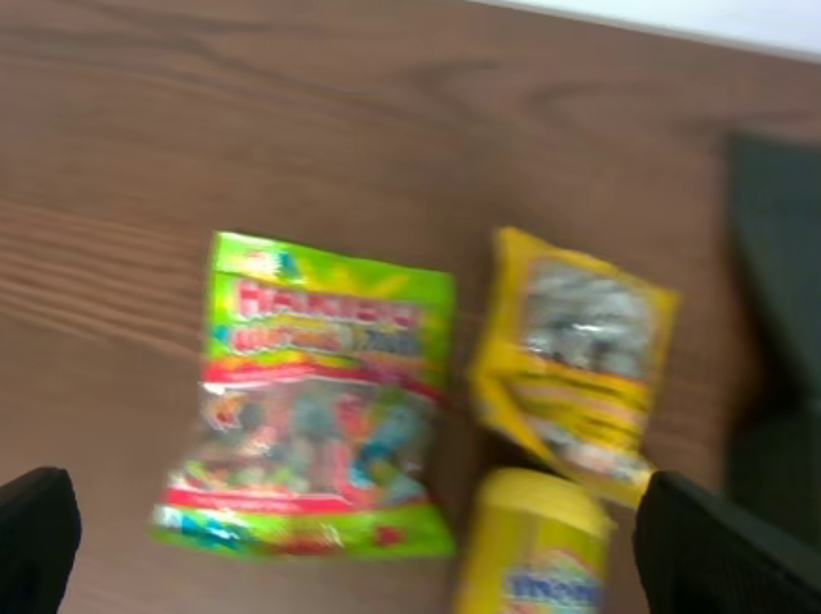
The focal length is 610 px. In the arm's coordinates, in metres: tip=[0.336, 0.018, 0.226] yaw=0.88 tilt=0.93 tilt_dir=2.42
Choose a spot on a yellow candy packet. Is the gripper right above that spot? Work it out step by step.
Yellow candy packet: at (579, 322)
Where the gripper would land: (334, 572)
Error right in the image ~ 0.131 m
Error up in the image ~ 0.124 m
Image right, in the arm's axes = (cos(yaw), sin(yaw)) = (cos(0.88), sin(0.88)) = (0.637, 0.771)
Image up, in the arm's axes = (-sin(yaw), cos(yaw)) = (-0.771, 0.637)
Move = error right * image right + error up * image up = 0.131 * (0.637, 0.771) + 0.124 * (-0.771, 0.637) = (-0.012, 0.180) m
New position = tip + move = (0.336, 0.018) + (-0.012, 0.180) = (0.324, 0.198) m
Distance to move = sqrt((-0.012)**2 + 0.180**2) = 0.180 m
Lined up (within 0.02 m)? 0.180 >= 0.02, so no
